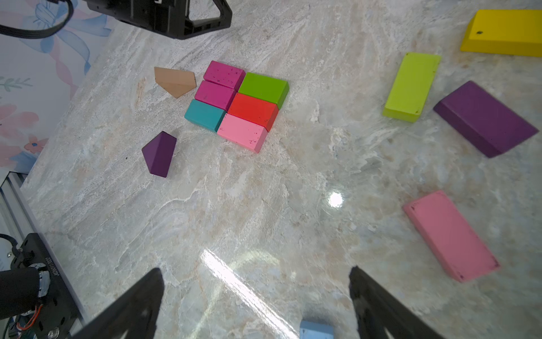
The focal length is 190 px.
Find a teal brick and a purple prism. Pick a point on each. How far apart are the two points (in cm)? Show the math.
Teal brick: pixel (202, 114), depth: about 26.4 cm
Purple prism: pixel (157, 151), depth: about 26.0 cm
Offset in the image plane: about 7.7 cm
Depth offset = 26.4 - 26.0 = 0.4 cm
Distance = sqrt(offset in the image plane^2 + depth offset^2) = sqrt(7.7^2 + 0.4^2) = 7.7 cm
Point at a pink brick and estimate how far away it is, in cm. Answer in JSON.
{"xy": [467, 260], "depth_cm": 14.3}
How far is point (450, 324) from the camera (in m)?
0.149
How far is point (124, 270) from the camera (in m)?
0.267
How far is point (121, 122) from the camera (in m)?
0.343
